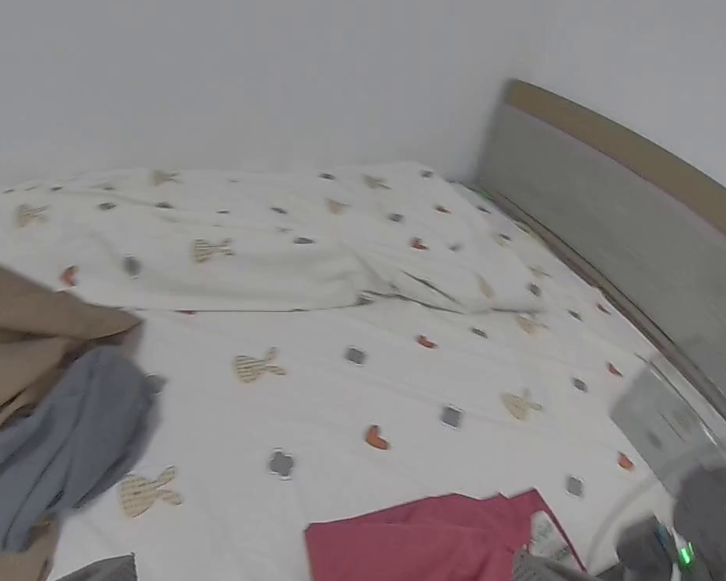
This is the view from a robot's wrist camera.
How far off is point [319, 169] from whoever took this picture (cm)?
122.2 centimeters.
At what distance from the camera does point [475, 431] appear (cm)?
61.6 centimeters.
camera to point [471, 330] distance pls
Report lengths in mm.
827 millimeters.
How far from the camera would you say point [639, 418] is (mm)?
655 millimeters.
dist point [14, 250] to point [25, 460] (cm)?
54.8 centimeters.
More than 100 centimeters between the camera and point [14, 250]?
Nope.
